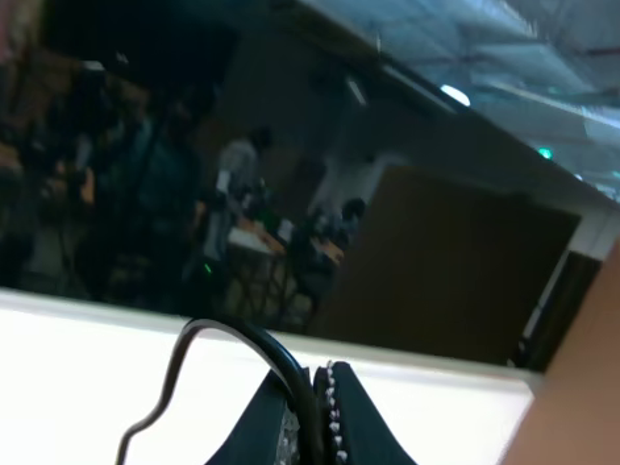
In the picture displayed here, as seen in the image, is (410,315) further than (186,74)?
Yes

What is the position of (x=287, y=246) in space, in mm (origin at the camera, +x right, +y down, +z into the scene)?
(-34, 22, 648)

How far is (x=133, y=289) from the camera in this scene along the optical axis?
56.9cm

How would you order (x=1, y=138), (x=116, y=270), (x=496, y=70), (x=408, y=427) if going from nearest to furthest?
1. (x=1, y=138)
2. (x=116, y=270)
3. (x=408, y=427)
4. (x=496, y=70)

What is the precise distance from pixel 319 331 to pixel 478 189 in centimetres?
38.4

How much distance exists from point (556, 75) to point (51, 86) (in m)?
2.99

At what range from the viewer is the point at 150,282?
0.58m

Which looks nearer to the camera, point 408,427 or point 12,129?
point 12,129

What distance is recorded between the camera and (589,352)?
888 mm

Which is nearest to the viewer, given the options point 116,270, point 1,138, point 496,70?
point 1,138

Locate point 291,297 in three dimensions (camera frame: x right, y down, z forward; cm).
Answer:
(-2.9, 10.2, 67.6)

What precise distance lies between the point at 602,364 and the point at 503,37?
2244 millimetres

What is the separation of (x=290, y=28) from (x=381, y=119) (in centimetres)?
18.9

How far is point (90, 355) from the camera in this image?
1.608 ft

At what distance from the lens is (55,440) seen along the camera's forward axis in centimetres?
50.2

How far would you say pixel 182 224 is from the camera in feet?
1.88

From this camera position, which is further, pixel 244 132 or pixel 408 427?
pixel 408 427

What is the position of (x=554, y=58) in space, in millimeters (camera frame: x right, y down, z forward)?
(1528, -1084, 2648)

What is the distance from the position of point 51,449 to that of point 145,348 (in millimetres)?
160

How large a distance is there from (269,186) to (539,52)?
8.820 feet

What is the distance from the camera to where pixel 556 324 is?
953mm

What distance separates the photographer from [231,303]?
0.64m

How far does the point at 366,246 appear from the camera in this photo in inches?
27.93
